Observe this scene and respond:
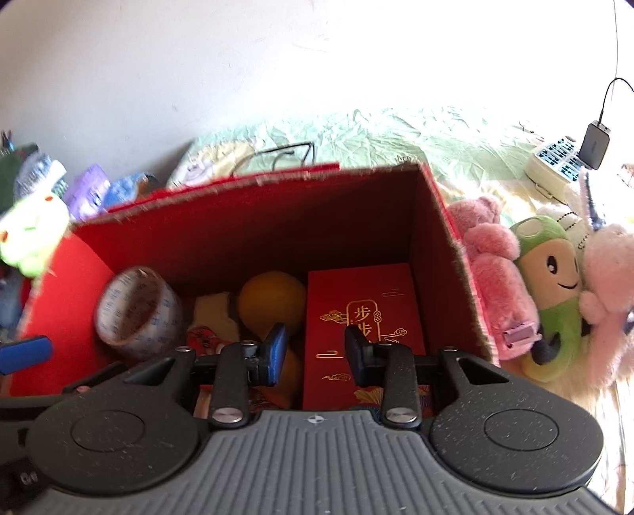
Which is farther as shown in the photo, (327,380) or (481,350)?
(327,380)

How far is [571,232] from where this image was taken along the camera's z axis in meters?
0.196

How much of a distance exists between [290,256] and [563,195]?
14.46 inches

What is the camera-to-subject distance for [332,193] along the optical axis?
18.7 centimetres

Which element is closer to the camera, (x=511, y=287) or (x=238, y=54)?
(x=511, y=287)

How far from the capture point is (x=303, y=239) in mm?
219

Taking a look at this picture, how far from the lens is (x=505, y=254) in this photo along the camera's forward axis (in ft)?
0.572

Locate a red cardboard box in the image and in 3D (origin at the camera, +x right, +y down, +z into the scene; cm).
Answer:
(246, 234), at (-5.3, -1.7, 21.4)

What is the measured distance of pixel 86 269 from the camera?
217 mm

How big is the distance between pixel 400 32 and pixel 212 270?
0.487 m

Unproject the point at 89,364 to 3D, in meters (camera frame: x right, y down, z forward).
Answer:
(-0.211, 0.099, 0.199)

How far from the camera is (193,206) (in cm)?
19.1

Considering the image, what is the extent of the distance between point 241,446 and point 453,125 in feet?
1.738

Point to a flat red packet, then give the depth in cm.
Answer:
[365,317], 20.6 cm

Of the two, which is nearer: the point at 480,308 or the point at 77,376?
the point at 480,308

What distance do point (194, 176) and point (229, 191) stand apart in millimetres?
309

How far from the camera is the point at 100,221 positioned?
0.636 ft

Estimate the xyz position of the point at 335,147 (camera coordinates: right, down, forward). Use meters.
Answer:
(0.027, -0.167, 0.431)

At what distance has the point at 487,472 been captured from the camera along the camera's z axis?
0.117 feet
